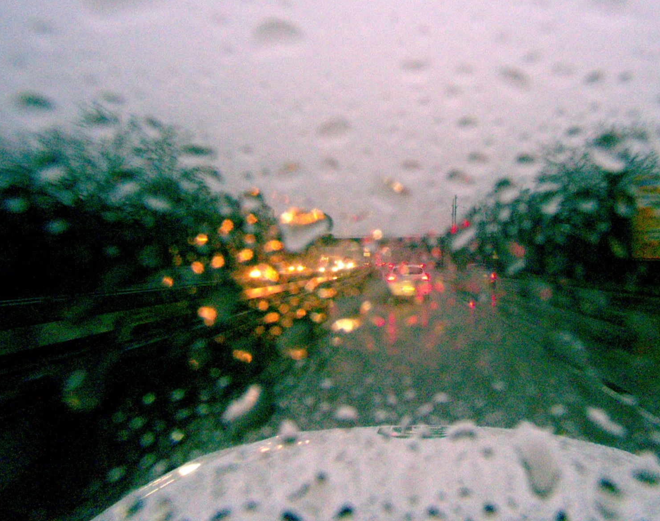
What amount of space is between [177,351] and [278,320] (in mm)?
6016

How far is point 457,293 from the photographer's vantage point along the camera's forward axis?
2274 centimetres

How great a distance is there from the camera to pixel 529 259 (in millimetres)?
46036

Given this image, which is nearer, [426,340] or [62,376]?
[62,376]

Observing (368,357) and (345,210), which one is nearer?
(368,357)

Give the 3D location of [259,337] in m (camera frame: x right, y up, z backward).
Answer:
(-1.26, -1.46, -8.57)

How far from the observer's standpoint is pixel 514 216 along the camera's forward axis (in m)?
46.6

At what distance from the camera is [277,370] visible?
6.33 metres

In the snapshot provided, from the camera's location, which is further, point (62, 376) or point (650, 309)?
point (650, 309)

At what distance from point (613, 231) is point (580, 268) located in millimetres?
2422

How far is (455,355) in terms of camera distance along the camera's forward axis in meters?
6.91

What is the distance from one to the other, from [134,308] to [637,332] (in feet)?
73.6

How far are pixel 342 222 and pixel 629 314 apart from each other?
34.6m

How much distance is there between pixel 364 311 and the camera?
50299 millimetres

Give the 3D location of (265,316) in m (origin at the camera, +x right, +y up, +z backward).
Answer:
(-1.14, -1.05, -8.53)

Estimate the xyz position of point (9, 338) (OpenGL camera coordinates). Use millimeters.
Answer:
(-2316, -572, -3679)

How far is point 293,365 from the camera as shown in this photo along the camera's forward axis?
694cm

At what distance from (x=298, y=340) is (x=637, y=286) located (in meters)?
21.4

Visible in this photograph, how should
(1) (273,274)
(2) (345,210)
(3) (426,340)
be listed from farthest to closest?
(2) (345,210) > (1) (273,274) > (3) (426,340)

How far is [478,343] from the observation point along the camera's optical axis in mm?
7781

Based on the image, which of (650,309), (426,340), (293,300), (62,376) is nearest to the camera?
(62,376)

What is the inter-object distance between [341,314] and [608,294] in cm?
1545

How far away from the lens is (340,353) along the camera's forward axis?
289 inches
